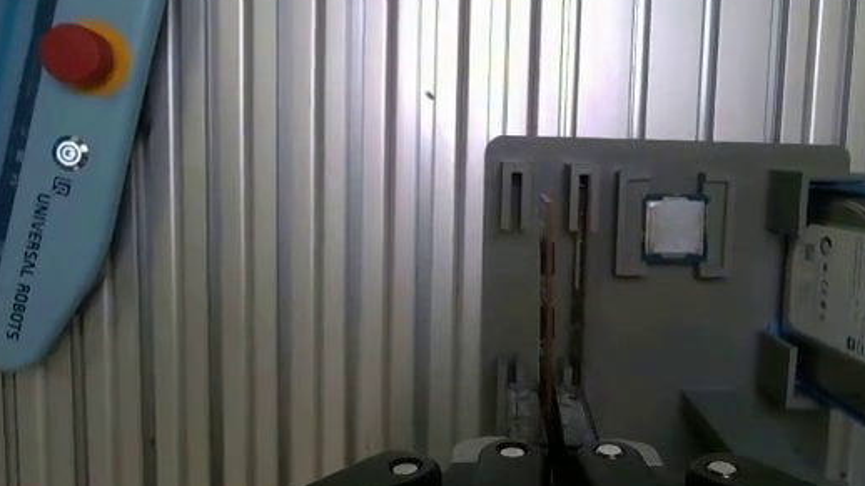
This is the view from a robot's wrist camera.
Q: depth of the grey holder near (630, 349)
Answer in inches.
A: Roughly 14.8in.
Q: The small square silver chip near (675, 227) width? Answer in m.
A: Roughly 0.033m.
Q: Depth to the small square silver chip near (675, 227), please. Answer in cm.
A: Roughly 35.8cm.
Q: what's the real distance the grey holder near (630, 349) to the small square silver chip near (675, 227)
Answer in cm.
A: Roughly 7.5cm.
